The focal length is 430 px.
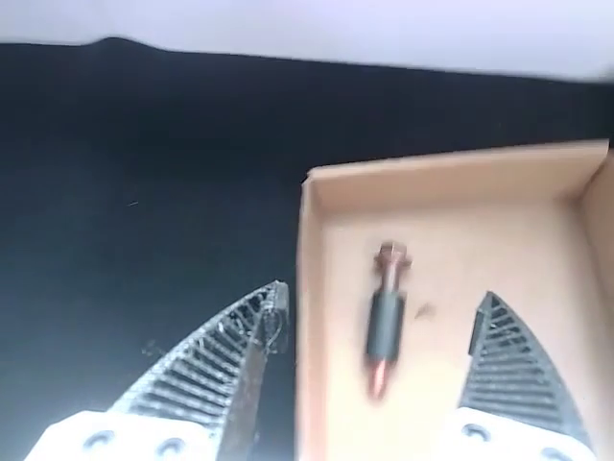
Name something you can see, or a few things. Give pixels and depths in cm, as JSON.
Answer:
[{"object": "cardboard box", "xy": [441, 176], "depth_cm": 22.7}]

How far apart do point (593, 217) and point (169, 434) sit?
0.783 feet

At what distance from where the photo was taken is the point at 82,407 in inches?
9.55

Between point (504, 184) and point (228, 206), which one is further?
point (228, 206)

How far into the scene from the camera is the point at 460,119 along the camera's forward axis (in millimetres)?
270

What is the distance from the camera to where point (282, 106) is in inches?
11.47

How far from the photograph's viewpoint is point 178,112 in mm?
301

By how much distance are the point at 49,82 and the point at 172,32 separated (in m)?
0.10

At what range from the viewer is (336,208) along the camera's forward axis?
0.26m

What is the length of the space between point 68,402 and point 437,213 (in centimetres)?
23.3

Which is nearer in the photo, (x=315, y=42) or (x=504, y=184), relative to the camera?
(x=504, y=184)

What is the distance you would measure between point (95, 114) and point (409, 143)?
0.718 ft

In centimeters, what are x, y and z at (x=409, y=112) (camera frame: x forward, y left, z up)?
(27.7, -6.7, 7.0)

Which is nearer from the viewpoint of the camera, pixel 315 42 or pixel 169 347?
pixel 169 347

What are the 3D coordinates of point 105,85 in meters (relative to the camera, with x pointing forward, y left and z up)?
(0.319, 0.144, 0.100)

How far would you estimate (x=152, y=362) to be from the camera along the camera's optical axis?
245 millimetres

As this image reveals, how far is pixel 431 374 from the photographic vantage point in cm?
22.0

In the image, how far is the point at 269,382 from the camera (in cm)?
23.4
